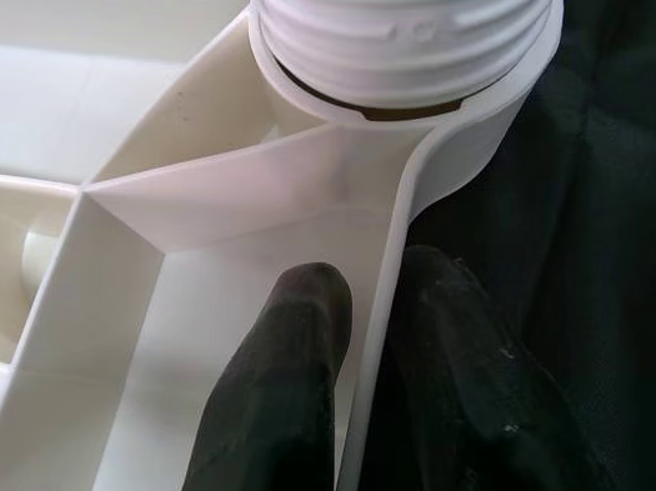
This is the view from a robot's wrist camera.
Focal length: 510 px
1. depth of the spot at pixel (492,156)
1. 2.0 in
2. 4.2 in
2
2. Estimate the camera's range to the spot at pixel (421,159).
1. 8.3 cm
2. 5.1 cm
1
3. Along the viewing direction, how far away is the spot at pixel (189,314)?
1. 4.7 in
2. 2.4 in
1
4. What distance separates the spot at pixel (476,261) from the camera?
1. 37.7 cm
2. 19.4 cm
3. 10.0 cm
3
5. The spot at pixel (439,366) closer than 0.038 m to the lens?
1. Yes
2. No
2
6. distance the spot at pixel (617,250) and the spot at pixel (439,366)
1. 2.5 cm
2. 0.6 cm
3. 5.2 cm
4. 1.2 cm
3
